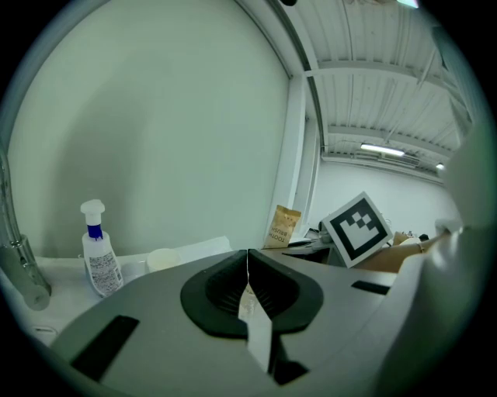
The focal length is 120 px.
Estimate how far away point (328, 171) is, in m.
2.97
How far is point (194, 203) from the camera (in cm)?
45.0
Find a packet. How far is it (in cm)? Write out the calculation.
Location: (283, 226)
Opposite edges: (270, 226), (292, 233)
Size in the image = √((292 - 270)² + (233 - 226)²) = 23 px
Physical size ≈ 3.9 cm
Distance = focal length × physical size / size in the image = 120 × 3.9 / 23 = 20.3 cm
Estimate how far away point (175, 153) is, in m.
0.35
